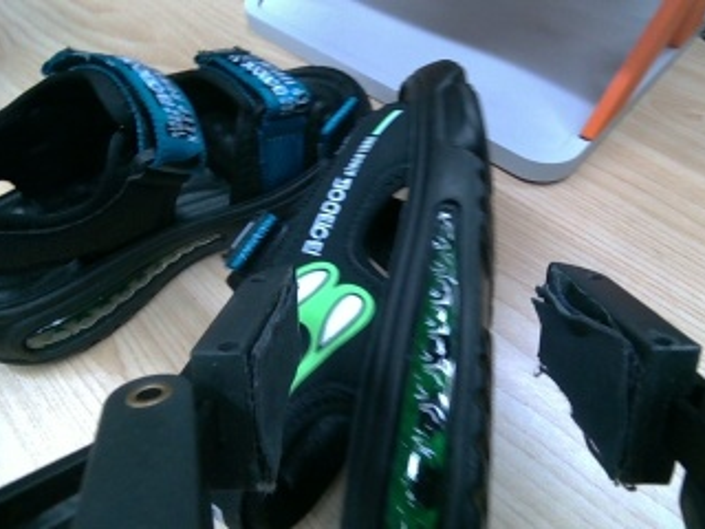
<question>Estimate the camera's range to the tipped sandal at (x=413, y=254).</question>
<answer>124 mm</answer>
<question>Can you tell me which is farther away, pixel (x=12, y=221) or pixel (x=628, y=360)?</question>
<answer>Pixel (x=12, y=221)</answer>
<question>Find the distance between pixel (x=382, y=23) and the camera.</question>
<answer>302 mm</answer>
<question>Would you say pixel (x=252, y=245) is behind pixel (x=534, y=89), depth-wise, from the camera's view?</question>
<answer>No</answer>
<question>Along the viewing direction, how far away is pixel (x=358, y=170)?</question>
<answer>142 mm</answer>
